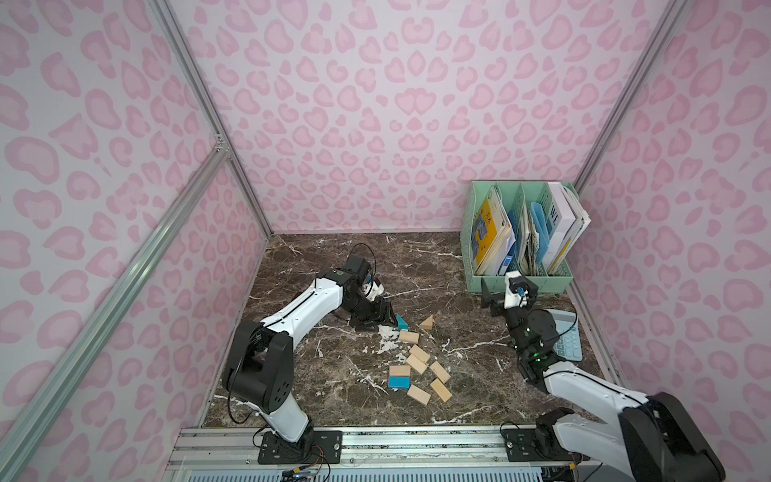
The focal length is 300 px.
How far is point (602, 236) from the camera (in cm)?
101.2
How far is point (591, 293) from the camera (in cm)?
106.7
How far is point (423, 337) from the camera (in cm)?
94.3
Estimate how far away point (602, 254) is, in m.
1.019
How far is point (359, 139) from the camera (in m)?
0.976
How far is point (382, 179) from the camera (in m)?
1.093
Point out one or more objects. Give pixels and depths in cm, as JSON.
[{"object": "wooden block", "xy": [404, 336], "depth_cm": 93.4}, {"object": "wooden triangle block", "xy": [427, 325], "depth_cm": 95.5}, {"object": "wooden block above teal", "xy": [394, 370], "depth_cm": 86.5}, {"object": "wooden block", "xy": [418, 394], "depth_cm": 82.7}, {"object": "white book", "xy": [575, 220], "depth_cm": 89.8}, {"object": "teal rectangular block", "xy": [394, 382], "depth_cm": 84.5}]
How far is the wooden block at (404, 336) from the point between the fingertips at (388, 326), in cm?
11.2
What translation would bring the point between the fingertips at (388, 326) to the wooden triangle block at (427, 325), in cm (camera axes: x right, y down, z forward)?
12.1, 2.0, 10.6
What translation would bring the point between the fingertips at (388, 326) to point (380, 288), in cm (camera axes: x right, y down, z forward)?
-2.1, -10.7, 1.0
